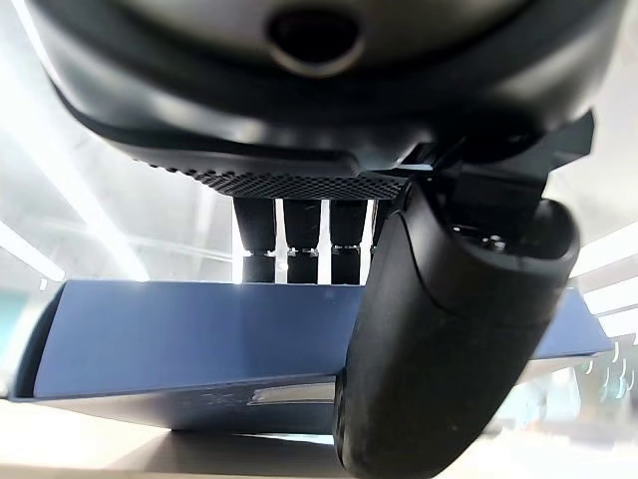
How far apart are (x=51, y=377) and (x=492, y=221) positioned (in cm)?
12.8

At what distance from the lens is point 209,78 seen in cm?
4.8

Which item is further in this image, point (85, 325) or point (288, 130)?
point (85, 325)

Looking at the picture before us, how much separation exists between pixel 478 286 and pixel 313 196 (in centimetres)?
6.1

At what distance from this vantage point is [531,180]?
5.5 centimetres

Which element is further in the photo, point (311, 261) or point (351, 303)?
point (311, 261)

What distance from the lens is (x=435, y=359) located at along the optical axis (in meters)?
0.066

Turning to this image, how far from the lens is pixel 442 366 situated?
0.066 m

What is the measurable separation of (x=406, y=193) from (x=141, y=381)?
99 millimetres

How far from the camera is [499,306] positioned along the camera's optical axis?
57 mm

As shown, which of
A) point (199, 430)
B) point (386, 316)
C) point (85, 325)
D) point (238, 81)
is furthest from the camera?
point (199, 430)

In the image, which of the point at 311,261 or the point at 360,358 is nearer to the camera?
the point at 360,358

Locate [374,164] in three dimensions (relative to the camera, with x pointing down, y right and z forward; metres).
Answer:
(-0.018, 0.008, 0.061)

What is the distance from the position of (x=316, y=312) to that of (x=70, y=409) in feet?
0.294

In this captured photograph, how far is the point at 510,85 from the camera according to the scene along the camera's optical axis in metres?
0.047

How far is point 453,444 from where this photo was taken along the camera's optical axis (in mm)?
77

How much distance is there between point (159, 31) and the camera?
0.040 metres

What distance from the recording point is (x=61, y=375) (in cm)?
9.2

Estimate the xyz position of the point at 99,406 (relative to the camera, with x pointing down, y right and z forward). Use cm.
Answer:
(5.5, -8.2, 10.6)

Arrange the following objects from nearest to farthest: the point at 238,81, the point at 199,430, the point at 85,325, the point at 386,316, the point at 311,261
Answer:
the point at 238,81, the point at 386,316, the point at 85,325, the point at 311,261, the point at 199,430

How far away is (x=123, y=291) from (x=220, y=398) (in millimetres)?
55

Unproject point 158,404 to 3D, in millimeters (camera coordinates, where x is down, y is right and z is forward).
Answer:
(59, -68, 117)
